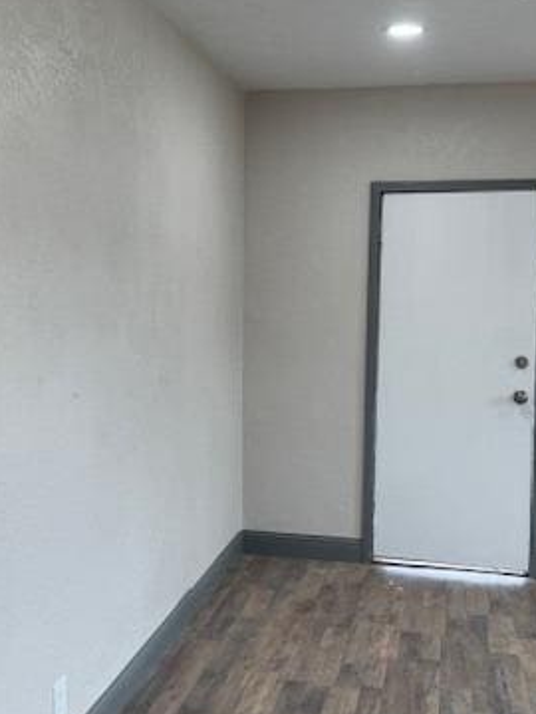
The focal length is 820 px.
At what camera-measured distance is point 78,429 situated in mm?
2579

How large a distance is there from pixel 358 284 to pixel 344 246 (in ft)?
0.71

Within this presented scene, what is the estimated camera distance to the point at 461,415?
4.37 m

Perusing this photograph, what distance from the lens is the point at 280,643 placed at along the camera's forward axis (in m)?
3.53

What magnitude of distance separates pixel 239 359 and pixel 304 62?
1.60m

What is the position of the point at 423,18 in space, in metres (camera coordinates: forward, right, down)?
(3.19, 0.61, -1.31)

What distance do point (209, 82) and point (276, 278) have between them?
115 centimetres

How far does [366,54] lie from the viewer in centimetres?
369

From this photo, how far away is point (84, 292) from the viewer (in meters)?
2.60

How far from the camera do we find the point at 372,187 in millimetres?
4383

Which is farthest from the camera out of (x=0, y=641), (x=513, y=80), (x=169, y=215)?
(x=513, y=80)

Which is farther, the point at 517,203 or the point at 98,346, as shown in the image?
the point at 517,203

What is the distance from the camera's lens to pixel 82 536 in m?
2.63

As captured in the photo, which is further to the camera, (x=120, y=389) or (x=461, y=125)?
(x=461, y=125)

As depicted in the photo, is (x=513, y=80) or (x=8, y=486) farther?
(x=513, y=80)

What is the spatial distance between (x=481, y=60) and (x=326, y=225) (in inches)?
45.4

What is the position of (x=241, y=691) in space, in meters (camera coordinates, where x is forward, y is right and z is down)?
(3.11, -0.10, 1.26)

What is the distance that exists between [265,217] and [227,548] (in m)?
1.80

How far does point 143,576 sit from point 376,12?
233 cm

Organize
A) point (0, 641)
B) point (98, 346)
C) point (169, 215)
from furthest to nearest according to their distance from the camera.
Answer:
1. point (169, 215)
2. point (98, 346)
3. point (0, 641)

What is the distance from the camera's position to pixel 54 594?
2457mm

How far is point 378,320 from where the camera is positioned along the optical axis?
14.6 feet

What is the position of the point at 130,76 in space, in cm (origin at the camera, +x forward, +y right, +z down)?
(292, -49, -99)
